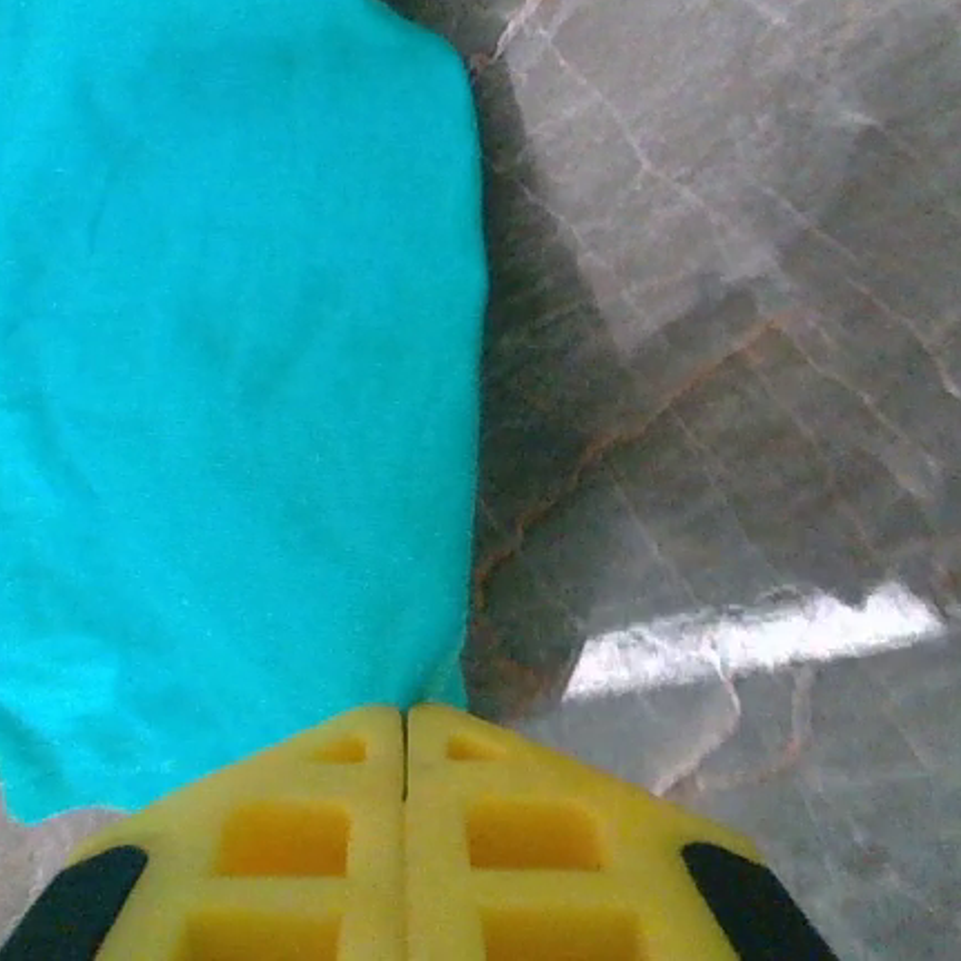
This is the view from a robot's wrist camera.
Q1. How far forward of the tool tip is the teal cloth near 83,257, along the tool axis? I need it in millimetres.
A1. 78

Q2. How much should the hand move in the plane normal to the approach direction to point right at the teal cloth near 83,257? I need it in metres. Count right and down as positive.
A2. (-0.056, -0.032)

